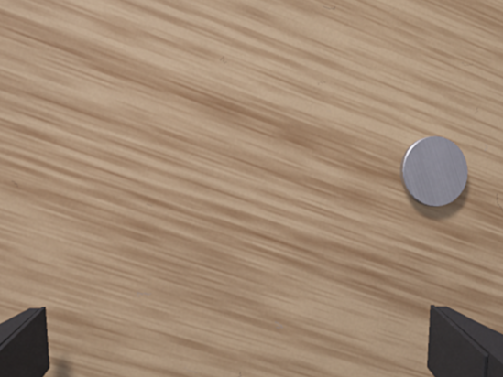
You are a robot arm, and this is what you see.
To point right at the coin at (433, 171), I need to shift 5.2 cm right and 3.5 cm up.
The lateral move that lines the hand up with pixel (482, 181) is 6.7 cm right.
Along where the gripper points, the separation between its tips and the coin at (433, 171) is 2.7 cm.
Aligning the TCP with pixel (93, 91) requires a shift to the left.
According to the wrist camera, pixel (93, 91) sits relative to the claw's center line at 5.5 cm up.
Seen from the hand camera, aiming at pixel (482, 181) calls for a shift up.
